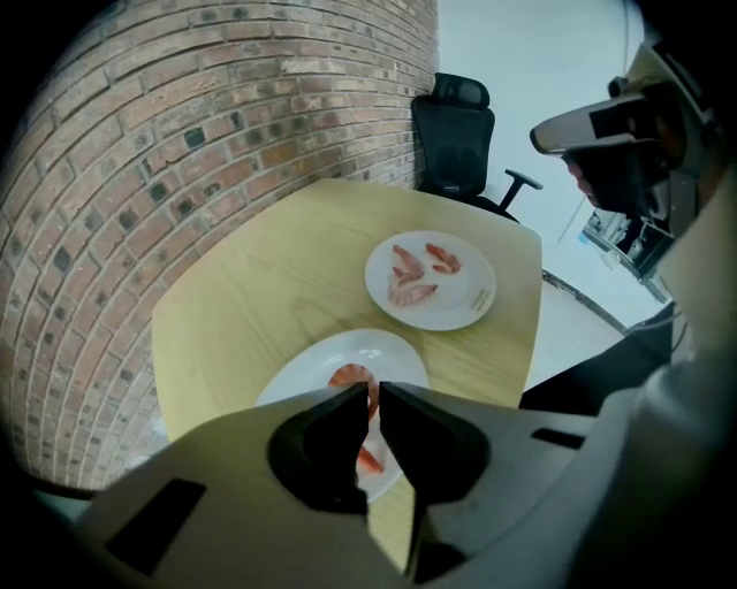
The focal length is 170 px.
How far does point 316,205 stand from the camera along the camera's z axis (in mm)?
366

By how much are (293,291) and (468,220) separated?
0.31 metres

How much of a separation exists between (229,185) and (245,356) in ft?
1.36

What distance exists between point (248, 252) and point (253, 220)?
15.5cm

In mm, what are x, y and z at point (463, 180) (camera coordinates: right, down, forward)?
(558, -707, 862)

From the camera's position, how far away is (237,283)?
0.24 m

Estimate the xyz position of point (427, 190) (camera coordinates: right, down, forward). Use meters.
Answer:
(0.247, -0.465, 0.670)

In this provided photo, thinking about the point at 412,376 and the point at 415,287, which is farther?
the point at 415,287

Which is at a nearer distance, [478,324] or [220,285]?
[478,324]

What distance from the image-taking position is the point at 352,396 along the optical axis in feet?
0.27

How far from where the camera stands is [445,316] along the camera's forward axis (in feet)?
0.54

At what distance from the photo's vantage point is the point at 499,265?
0.21 m

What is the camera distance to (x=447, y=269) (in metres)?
0.20

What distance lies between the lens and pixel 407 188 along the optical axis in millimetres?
962

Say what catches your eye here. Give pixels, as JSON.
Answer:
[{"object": "curled orange-pink shrimp", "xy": [352, 376]}]

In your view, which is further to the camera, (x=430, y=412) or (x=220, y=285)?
(x=220, y=285)

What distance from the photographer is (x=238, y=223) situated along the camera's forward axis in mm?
373

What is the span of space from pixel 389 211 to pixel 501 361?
297 mm
